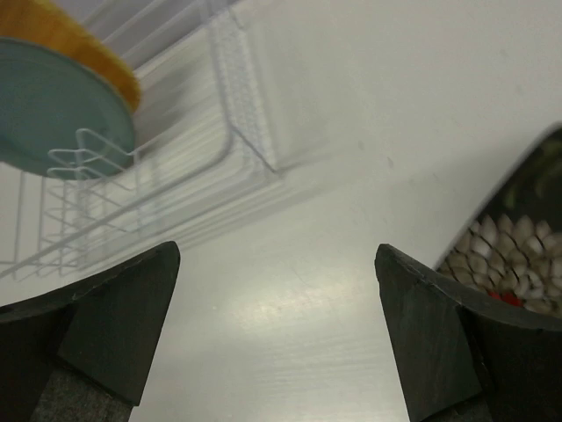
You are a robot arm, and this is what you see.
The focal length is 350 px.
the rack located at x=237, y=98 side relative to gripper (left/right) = left
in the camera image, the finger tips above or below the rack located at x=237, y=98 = below
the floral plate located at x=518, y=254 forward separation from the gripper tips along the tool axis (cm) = 5.3
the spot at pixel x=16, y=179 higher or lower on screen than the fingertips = higher
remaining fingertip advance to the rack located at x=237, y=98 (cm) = 30.9
